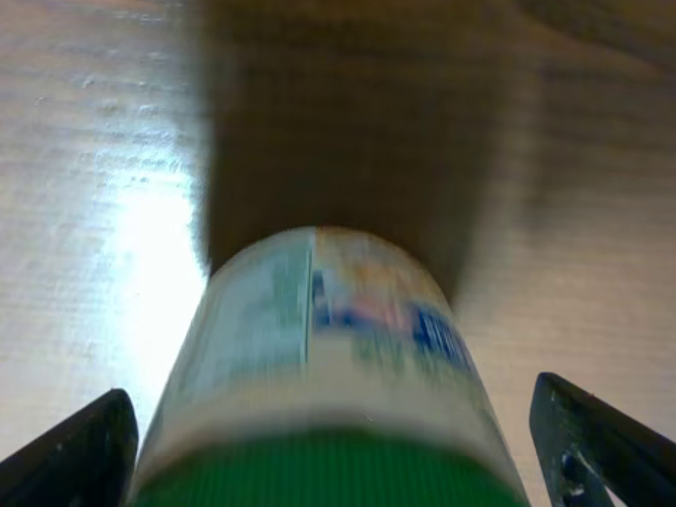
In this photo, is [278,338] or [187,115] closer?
[278,338]

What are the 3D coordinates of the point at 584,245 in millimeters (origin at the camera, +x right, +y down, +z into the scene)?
(62, -2, 120)

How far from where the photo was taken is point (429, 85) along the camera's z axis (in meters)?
0.10

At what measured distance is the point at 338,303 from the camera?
3.45 inches

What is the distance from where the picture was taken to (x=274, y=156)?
0.349ft

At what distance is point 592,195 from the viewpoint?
11.4 centimetres

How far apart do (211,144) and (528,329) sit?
0.10 metres

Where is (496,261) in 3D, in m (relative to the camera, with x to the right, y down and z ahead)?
(0.040, 0.002, 0.122)

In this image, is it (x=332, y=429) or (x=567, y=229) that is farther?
(x=567, y=229)

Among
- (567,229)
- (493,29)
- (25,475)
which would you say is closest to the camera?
(25,475)

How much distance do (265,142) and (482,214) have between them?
54mm

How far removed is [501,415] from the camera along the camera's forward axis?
14.8 cm

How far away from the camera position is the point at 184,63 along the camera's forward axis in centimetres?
9.6

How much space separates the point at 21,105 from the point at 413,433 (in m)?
0.10

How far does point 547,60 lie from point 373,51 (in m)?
0.04

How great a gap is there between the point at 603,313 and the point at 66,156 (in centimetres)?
14.2

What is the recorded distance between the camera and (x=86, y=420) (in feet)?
0.25

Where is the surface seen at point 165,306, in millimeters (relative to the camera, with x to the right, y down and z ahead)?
(-46, 14, 125)

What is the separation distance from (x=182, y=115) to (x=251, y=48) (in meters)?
0.02

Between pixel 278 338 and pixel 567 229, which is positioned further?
pixel 567 229

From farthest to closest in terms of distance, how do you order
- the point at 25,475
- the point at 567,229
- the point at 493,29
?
1. the point at 567,229
2. the point at 493,29
3. the point at 25,475

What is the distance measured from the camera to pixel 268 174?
10.8cm

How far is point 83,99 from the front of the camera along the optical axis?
99mm
